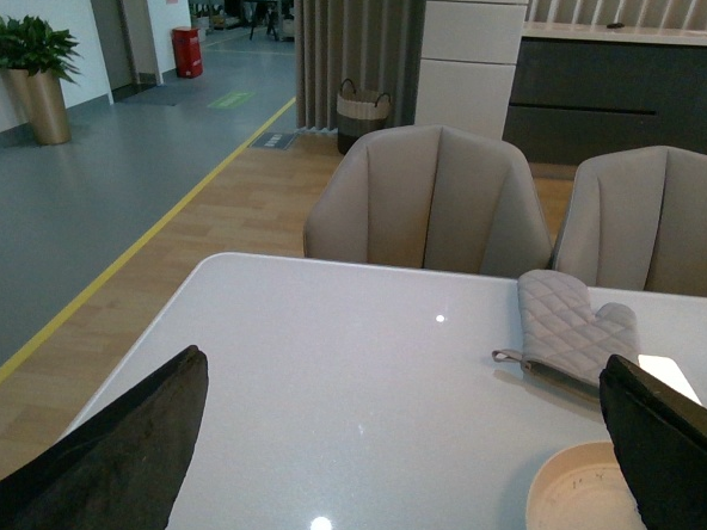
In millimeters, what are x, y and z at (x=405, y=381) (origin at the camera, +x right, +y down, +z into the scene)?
(64, 143, 583)

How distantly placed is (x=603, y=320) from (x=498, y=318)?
141mm

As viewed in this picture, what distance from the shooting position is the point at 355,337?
2.151ft

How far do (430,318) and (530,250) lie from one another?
0.29 metres

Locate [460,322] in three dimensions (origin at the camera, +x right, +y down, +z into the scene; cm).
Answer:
(15.3, 8.3, 68.2)

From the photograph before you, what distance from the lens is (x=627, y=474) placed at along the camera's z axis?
92mm

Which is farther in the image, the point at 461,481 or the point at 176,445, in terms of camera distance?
the point at 461,481

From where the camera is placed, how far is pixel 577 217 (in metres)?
0.85

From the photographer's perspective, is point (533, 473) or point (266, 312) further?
point (266, 312)

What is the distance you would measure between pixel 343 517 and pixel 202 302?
0.40 metres

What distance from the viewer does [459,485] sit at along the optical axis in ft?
1.51

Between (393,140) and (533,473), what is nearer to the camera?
(533,473)

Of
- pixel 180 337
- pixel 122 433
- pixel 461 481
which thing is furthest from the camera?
pixel 180 337

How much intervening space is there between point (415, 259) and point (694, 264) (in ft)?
1.74

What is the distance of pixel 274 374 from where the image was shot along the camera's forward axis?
1.942ft

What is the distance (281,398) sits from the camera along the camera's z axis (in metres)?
0.56

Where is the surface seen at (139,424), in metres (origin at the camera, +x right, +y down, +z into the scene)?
(-0.034, 0.025, 0.075)

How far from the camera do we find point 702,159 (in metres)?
0.85

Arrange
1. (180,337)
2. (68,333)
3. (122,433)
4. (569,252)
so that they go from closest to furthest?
(122,433) < (180,337) < (569,252) < (68,333)

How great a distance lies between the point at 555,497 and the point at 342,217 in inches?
22.64

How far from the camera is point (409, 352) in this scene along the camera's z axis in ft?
2.06

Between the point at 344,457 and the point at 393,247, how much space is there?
21.12 inches

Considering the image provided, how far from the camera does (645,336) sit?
66.4cm
